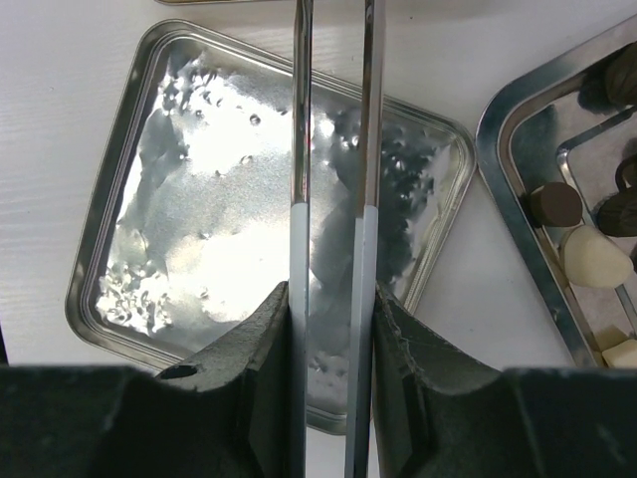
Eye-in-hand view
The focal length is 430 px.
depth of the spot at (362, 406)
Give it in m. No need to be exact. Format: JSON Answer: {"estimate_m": 0.11}
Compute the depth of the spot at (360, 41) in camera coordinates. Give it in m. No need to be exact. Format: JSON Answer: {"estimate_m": 0.23}
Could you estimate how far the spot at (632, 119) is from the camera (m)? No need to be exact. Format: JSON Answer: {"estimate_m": 0.22}
